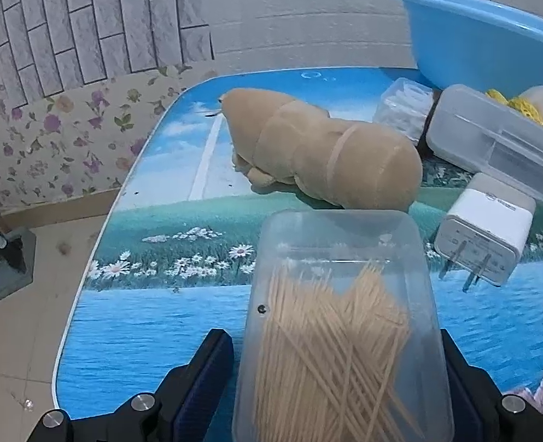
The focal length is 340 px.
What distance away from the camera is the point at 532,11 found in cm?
55.1

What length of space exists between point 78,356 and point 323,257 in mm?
120

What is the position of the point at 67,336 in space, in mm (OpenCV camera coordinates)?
(-102, 52, 135)

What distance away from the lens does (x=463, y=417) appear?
62 millimetres

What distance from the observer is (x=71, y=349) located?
0.130 m

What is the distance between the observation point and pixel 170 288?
0.148m

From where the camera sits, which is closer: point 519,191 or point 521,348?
point 521,348

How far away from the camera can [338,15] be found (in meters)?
0.652

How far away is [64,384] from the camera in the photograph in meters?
0.117

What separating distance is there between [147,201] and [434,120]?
0.164m

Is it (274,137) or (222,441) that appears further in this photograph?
(274,137)

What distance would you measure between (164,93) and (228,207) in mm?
730

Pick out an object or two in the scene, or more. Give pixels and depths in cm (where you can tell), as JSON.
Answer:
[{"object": "white charger", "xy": [483, 231], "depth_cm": 11.6}, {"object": "long clear case", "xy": [532, 160]}, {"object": "brown plush", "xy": [324, 160], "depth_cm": 14.1}]

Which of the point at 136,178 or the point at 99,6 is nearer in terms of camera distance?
the point at 136,178

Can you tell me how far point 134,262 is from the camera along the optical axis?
0.536 feet

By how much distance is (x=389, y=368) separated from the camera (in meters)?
0.091

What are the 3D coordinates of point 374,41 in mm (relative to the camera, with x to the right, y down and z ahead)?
(226, -432, 693)

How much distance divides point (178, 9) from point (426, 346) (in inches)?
31.41
